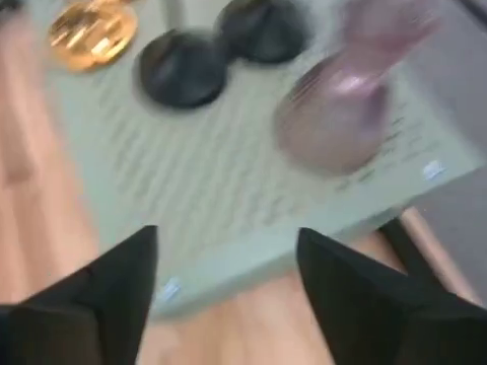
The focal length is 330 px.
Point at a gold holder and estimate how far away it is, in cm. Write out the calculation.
Location: (91, 31)
Edge pixels: (51, 45), (136, 20)
Span in pixels = √((136 − 51)² + (45 − 20)²) = 89 px
Actual span ≈ 6.9 cm
Depth = focal length × actual span ÷ span in pixels = 330 × 6.9 ÷ 89 = 25.6 cm
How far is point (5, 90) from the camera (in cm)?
44.3
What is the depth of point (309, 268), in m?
0.094
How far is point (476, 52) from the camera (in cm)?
121.7
